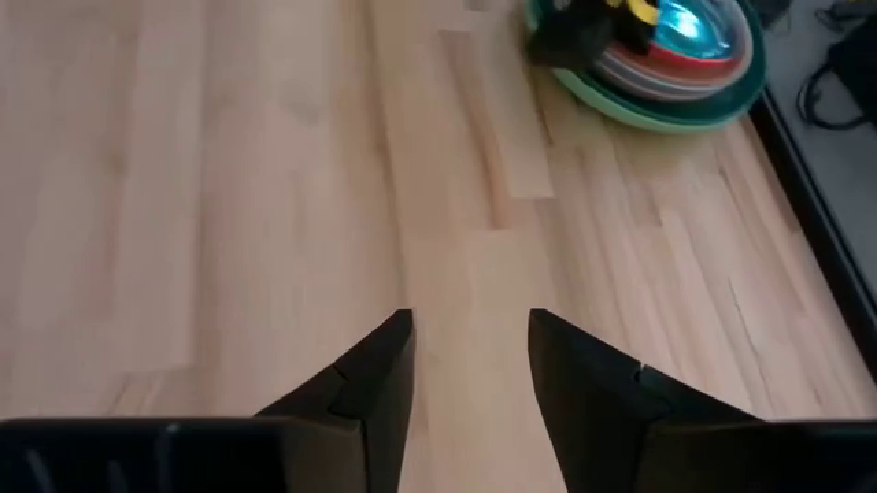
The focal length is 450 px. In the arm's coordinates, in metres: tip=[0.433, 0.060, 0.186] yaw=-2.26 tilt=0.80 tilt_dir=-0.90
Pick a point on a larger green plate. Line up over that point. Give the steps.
Larger green plate: pixel (652, 115)
Spot straight below the gripper: (390, 397)
Offset right in the picture ≈ 0.211 m
Offset up in the picture ≈ 0.232 m
Picture right, in the arm's axes = (cos(yaw), sin(yaw)) = (cos(-2.26), sin(-2.26)) = (-0.636, -0.772)
Picture up, in the arm's axes = (-sin(yaw), cos(yaw)) = (0.772, -0.636)
Move = offset right * picture right + offset up * picture up = 0.211 * (-0.636, -0.772) + 0.232 * (0.772, -0.636) = (0.045, -0.310) m
Goal = tip + move = (0.433, 0.060) + (0.045, -0.310) = (0.478, -0.250) m
Length of the move = sqrt(0.045^2 + (-0.310)^2) = 0.313 m
Already lined up (within 0.02 m)? 0.313 >= 0.02, so no
